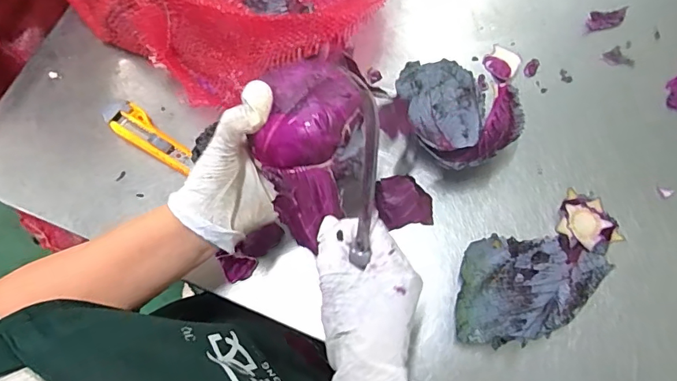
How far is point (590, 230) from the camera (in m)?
0.452
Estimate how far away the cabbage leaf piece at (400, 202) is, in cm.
49.3
